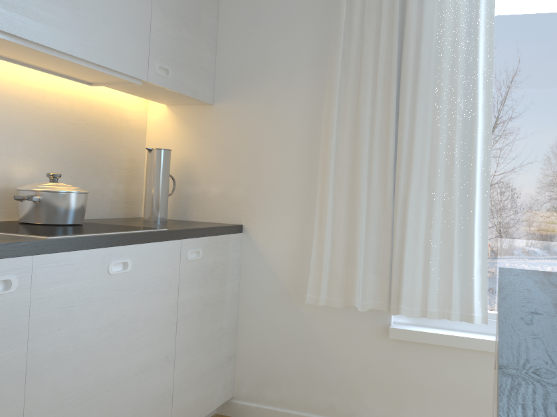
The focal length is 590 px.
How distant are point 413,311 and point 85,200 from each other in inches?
55.9

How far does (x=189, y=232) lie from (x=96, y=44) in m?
0.82

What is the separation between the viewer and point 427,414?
2.63 meters

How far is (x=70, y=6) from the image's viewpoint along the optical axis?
77.9 inches

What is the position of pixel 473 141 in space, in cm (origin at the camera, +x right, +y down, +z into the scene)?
(83, -29, 247)

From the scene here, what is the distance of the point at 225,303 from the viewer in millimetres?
2805

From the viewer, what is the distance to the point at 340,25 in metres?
2.68

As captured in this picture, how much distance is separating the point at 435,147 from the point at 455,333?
0.82 m

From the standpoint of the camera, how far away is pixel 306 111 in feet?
9.24

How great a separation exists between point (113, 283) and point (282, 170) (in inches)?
44.8

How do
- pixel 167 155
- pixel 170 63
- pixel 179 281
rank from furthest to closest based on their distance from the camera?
1. pixel 167 155
2. pixel 170 63
3. pixel 179 281

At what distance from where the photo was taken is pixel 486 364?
254 cm

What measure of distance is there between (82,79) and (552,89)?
200 centimetres

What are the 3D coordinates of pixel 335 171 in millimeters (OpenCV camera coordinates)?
(262, -170, 2705)

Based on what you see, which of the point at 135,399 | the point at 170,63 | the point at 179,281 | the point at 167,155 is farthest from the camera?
the point at 167,155

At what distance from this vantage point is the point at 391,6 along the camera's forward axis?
2601 mm

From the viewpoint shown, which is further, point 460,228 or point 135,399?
point 460,228

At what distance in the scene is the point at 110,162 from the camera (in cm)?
287

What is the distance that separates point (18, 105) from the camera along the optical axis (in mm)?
2299

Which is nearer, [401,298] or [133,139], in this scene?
[401,298]

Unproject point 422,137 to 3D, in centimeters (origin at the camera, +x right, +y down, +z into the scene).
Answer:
(62, -31, 253)

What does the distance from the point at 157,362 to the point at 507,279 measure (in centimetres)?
144

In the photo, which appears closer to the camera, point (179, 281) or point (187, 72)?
point (179, 281)
